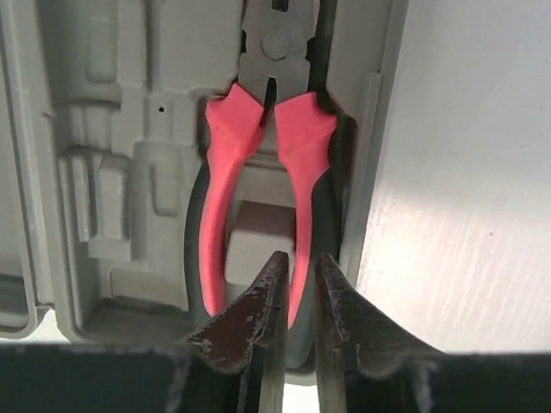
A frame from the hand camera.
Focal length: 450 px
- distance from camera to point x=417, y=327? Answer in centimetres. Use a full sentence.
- The camera is separated from point x=417, y=327 by 20.1 cm.
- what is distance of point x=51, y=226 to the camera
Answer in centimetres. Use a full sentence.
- From where the picture was taken, point x=51, y=226 is about 18.2 cm away.
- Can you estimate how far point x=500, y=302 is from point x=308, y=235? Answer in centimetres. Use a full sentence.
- Point x=308, y=235 and point x=500, y=302 are 9.7 cm apart.
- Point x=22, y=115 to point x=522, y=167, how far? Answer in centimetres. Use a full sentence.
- The segment joining point x=22, y=115 and point x=522, y=167 has a length of 18.6 cm.
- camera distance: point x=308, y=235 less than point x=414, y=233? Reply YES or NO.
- YES
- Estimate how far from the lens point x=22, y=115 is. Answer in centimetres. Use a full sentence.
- Relative to the camera, point x=22, y=115 sits at a depth of 16.6 cm.
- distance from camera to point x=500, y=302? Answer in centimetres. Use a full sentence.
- The range from the camera to point x=500, y=302 is 19.0 cm.
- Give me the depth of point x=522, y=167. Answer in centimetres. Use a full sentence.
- The camera is separated from point x=522, y=167 by 16.7 cm.
